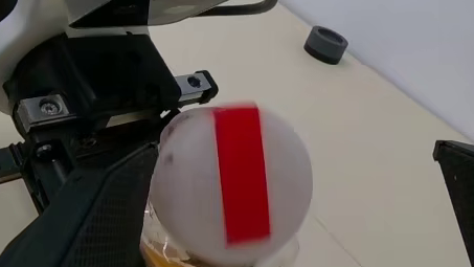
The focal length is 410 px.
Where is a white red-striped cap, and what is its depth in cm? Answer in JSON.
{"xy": [230, 183], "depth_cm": 10.9}
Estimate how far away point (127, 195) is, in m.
0.08
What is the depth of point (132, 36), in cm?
15.4
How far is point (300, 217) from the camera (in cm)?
11.9
